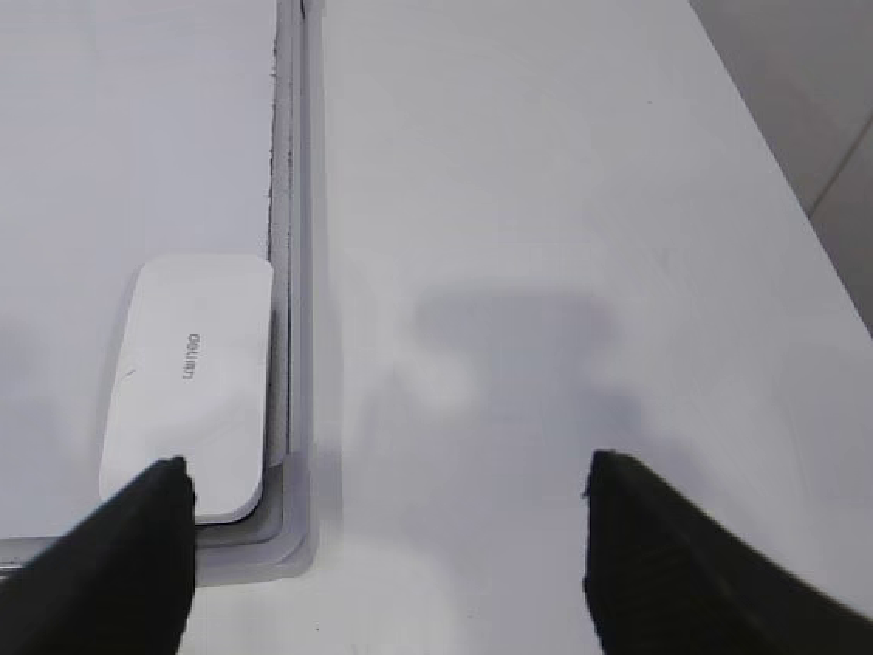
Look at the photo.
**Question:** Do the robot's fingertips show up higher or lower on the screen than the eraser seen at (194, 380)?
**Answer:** lower

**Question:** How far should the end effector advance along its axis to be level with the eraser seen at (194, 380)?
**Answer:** 17.5 cm

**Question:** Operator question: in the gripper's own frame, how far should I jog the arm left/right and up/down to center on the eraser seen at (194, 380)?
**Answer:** left by 7.6 cm, down by 6.7 cm

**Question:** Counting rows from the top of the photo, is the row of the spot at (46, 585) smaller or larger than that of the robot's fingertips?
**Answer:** larger

